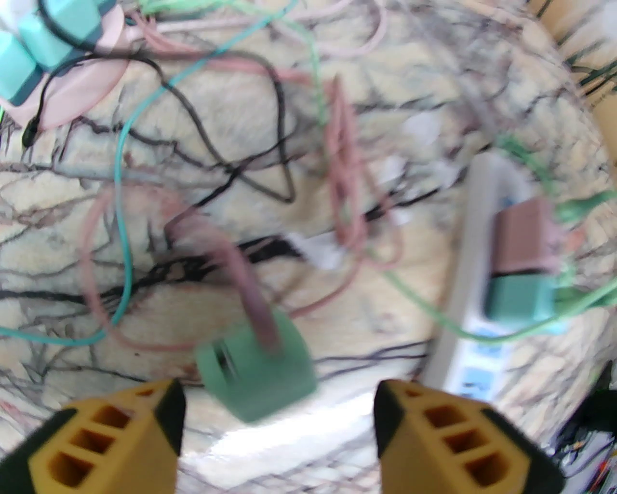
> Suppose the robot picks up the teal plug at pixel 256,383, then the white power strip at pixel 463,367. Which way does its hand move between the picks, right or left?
Right
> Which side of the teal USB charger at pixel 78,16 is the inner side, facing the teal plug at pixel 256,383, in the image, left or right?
Right
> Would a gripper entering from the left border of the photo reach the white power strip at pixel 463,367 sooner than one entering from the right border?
No
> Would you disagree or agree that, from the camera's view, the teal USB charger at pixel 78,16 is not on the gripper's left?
Disagree
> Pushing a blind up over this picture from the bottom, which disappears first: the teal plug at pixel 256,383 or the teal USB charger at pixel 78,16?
The teal plug
